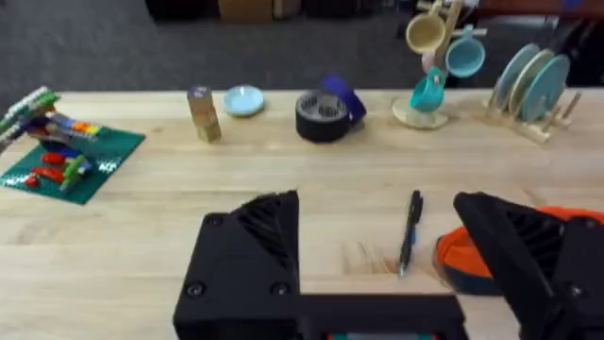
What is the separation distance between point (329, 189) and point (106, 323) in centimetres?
32.5

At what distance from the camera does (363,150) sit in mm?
574

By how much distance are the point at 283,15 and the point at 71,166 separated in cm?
295.4

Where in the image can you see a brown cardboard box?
(247, 8)

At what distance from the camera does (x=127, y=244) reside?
451mm

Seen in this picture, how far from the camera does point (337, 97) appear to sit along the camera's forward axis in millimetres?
599

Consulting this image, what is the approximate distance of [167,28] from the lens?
3.030 meters

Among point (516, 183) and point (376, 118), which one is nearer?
point (516, 183)

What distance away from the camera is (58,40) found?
2.916 metres

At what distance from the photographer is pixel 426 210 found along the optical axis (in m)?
0.486

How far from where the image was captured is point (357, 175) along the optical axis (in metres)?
0.534

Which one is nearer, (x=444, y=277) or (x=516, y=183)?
(x=444, y=277)

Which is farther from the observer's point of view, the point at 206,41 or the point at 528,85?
the point at 206,41

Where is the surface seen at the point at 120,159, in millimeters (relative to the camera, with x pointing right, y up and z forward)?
(-291, 23, 559)

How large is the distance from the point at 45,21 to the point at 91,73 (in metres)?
1.254

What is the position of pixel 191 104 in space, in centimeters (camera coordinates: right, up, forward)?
(-17.0, 10.9, 54.1)

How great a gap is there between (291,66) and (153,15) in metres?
1.558

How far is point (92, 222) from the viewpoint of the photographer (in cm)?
47.6
